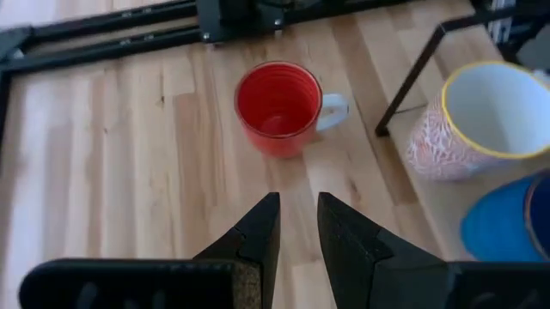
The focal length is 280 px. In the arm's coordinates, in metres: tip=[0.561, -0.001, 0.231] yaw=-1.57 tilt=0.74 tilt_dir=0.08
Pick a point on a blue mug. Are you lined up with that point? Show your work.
Blue mug: pixel (504, 232)
Spot straight below the gripper: (301, 248)
Error right in the picture ≈ 0.156 m
Error up in the picture ≈ 0.003 m
Picture right, in the arm's axes = (cos(yaw), sin(yaw)) = (cos(-1.57), sin(-1.57)) = (0.001, -1.000)
Picture up, in the arm's axes = (-sin(yaw), cos(yaw)) = (1.000, 0.001)
Move = error right · picture right + error up · picture up = 0.156 · (0.001, -1.000) + 0.003 · (1.000, 0.001) = (0.003, -0.156) m
Target = tip + move = (0.561, -0.001) + (0.003, -0.156) = (0.564, -0.157) m
Length of the move = √(0.003² + (-0.156)²) = 0.156 m
Lined up (within 0.02 m)? 0.156 ≥ 0.02, so no
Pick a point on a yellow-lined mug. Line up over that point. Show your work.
Yellow-lined mug: pixel (482, 127)
Spot straight below the gripper: (301, 248)
Error right in the picture ≈ 0.147 m
Error up in the picture ≈ 0.082 m
Picture right, in the arm's axes = (cos(yaw), sin(yaw)) = (cos(-1.57), sin(-1.57)) = (0.001, -1.000)
Picture up, in the arm's axes = (-sin(yaw), cos(yaw)) = (1.000, 0.001)
Move = error right · picture right + error up · picture up = 0.147 · (0.001, -1.000) + 0.082 · (1.000, 0.001) = (0.082, -0.147) m
Target = tip + move = (0.561, -0.001) + (0.082, -0.147) = (0.643, -0.148) m
Length of the move = √(0.082² + (-0.147)²) = 0.168 m
Lined up before the move (within 0.02 m)? 0.168 ≥ 0.02, so no
